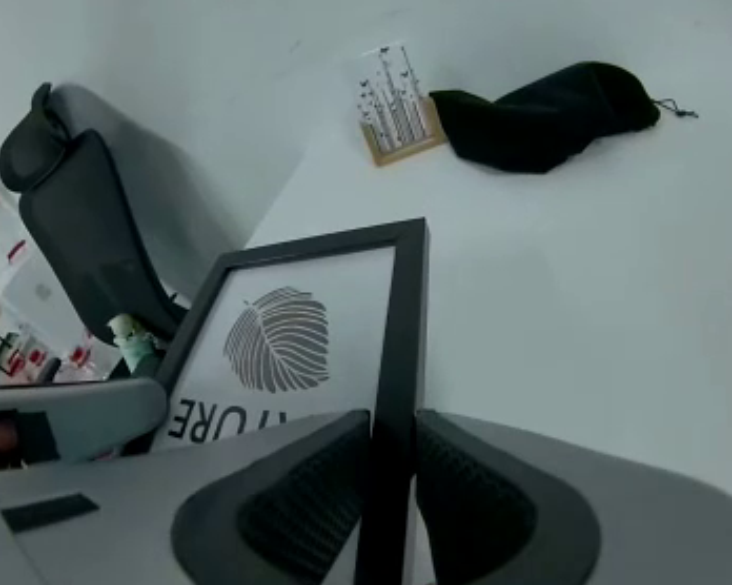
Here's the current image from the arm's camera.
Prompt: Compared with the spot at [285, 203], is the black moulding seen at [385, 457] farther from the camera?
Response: no

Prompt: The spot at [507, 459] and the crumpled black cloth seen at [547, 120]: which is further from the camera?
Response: crumpled black cloth seen at [547, 120]

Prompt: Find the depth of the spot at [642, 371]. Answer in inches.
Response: 5.6

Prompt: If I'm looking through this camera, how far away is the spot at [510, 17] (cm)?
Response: 31.2

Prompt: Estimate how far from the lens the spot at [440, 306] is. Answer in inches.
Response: 9.0

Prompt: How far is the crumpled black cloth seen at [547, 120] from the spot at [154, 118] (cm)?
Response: 69.9

